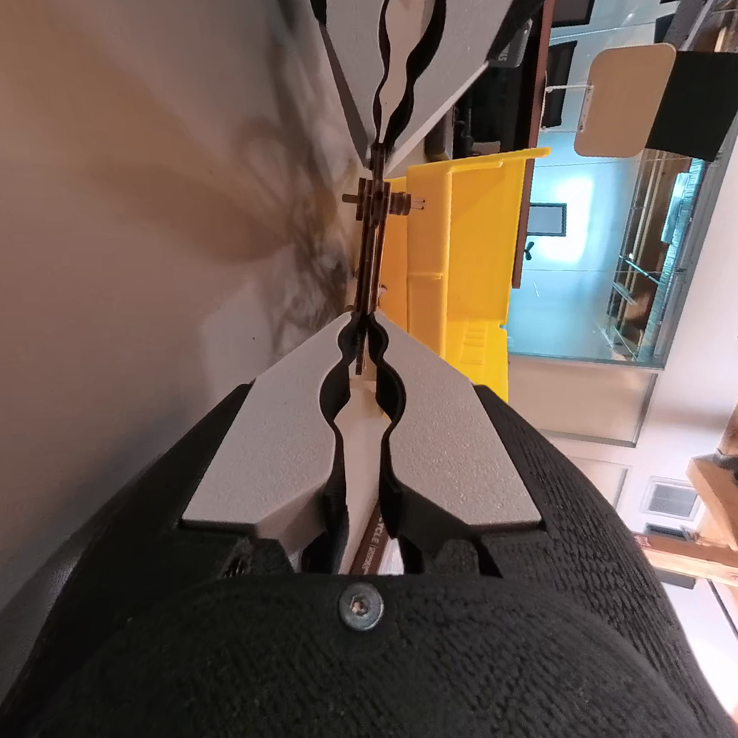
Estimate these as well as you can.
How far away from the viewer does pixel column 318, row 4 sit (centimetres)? 11.3 centimetres.
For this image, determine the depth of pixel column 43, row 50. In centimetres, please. 6.2 centimetres.
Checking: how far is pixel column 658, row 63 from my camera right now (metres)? 1.155 metres.
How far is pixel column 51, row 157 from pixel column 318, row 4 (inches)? 4.0 inches.
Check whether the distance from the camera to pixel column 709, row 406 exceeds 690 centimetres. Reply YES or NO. NO.
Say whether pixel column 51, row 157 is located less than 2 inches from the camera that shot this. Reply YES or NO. NO.
